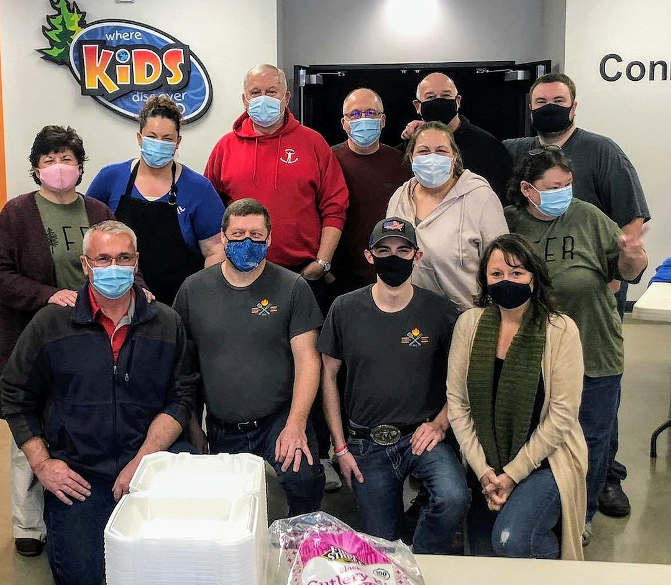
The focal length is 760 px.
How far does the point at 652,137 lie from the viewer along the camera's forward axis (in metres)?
6.96

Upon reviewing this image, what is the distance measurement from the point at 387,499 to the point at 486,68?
19.5ft

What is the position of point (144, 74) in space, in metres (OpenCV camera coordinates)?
(-1.78, -2.03, 7.10)

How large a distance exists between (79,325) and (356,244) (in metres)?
1.35

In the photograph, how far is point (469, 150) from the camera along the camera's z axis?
332 cm

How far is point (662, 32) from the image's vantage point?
681 centimetres

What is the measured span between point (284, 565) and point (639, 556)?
6.95 ft

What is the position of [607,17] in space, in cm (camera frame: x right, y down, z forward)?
(244, -247, 683)

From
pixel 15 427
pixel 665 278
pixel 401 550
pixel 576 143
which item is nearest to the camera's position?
pixel 401 550

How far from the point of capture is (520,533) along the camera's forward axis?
87.4 inches

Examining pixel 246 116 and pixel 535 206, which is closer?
pixel 535 206

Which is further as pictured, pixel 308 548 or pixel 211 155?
pixel 211 155

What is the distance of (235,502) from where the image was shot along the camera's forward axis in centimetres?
108

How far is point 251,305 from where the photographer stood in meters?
2.75

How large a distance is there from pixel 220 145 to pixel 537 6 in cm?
540

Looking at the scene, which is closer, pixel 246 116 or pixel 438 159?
pixel 438 159

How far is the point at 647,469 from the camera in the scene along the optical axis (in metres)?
3.76

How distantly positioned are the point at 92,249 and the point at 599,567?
1803 mm

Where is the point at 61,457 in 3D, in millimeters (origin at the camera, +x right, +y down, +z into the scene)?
(-937, 566, 2608)

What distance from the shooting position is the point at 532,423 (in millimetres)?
2393

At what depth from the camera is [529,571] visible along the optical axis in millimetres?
1395

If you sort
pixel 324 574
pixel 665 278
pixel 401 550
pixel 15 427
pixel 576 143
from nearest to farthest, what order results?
pixel 324 574, pixel 401 550, pixel 15 427, pixel 576 143, pixel 665 278

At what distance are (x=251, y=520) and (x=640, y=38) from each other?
6970mm
